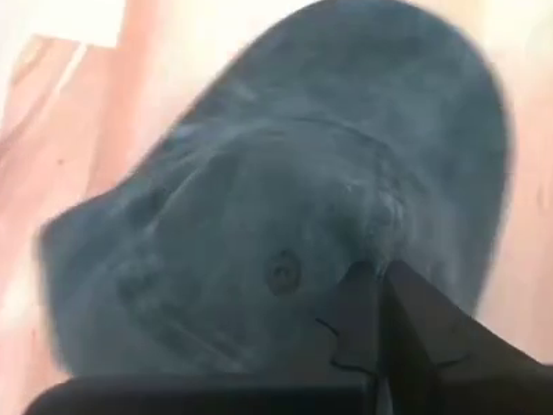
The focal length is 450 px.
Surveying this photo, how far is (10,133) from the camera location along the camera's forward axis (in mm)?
236

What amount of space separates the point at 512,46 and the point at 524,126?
0.044 metres

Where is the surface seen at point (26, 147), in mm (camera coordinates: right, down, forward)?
(-121, -30, 235)

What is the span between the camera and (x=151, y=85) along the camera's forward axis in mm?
234

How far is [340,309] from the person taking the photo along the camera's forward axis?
77 mm

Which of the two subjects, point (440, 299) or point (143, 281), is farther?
point (143, 281)

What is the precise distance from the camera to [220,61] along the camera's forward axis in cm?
23.2

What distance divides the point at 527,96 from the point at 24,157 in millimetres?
257

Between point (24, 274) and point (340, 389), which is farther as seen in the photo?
point (24, 274)

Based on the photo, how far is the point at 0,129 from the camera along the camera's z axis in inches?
9.32

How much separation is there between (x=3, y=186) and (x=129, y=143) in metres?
0.063

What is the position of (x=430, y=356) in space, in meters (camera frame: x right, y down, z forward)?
(0.022, 0.021, 0.062)

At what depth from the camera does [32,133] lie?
0.773 feet

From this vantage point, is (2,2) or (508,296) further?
(2,2)

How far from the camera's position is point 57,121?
23.5 centimetres

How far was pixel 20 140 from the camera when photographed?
0.236 meters

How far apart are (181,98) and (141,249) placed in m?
0.122

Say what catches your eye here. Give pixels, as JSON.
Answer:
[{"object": "top button", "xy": [285, 274]}]
